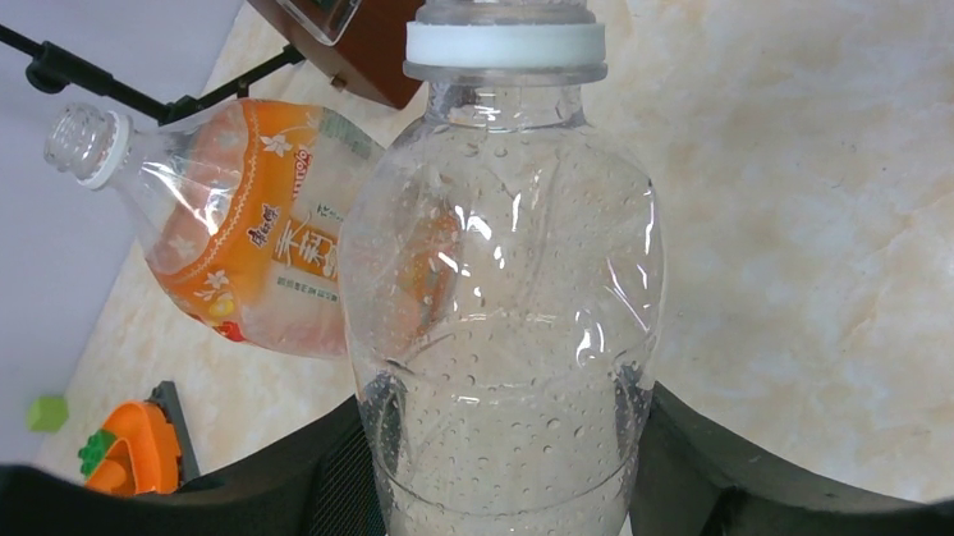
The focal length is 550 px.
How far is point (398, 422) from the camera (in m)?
0.09
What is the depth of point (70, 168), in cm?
20.1
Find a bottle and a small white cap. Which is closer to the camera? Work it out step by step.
Bottle: pixel (238, 179), depth ≈ 22.5 cm
Small white cap: pixel (532, 45), depth ≈ 8.3 cm
Compare the depths: 8.3 < 22.5
Answer: small white cap
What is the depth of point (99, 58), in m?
0.52
